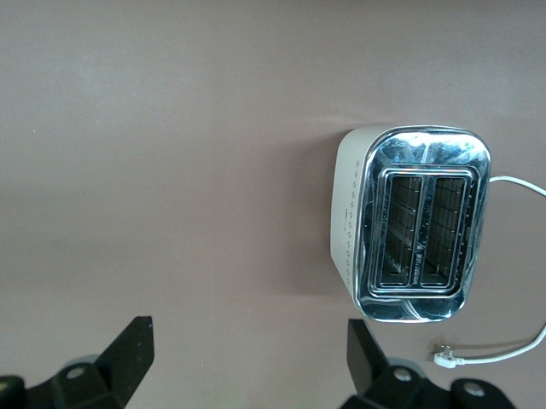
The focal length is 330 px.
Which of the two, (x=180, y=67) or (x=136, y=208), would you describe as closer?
(x=180, y=67)

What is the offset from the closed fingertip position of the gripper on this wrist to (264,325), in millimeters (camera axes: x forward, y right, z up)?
(455, -10, -164)

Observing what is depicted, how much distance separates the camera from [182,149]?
0.54 m

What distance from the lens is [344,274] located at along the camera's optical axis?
0.47m

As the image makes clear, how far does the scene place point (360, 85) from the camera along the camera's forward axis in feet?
1.72

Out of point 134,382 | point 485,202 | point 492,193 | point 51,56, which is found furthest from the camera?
point 492,193

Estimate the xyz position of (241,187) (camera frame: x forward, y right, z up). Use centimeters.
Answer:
(55.7, -5.6, 3.0)

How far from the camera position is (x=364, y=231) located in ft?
1.29

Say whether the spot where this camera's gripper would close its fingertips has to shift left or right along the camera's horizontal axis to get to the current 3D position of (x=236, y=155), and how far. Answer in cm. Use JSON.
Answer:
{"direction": "left", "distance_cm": 5.2}

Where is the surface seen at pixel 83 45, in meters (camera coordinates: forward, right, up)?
(0.498, -0.292, 0.245)

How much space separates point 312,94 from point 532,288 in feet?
1.81

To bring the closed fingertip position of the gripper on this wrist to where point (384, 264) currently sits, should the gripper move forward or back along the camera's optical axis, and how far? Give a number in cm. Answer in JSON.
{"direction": "forward", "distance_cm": 25.9}

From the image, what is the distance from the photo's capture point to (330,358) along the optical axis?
641mm

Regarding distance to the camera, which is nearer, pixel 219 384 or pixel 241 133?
pixel 241 133

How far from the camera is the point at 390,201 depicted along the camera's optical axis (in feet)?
1.33

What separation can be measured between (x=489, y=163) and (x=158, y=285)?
1.779 feet

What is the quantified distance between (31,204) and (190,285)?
0.30 m

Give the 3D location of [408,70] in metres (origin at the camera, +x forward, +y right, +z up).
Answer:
(0.522, 0.212, 0.216)

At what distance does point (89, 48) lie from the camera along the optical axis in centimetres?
49.9

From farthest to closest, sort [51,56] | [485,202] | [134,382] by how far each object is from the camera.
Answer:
[51,56]
[485,202]
[134,382]

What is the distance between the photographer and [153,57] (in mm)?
505

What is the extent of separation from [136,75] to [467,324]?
0.74 metres

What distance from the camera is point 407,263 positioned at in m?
0.42

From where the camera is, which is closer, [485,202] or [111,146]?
[485,202]

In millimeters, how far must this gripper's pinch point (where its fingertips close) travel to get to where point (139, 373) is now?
55

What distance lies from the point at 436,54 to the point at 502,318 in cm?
50.7

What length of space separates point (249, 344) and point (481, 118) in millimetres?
574
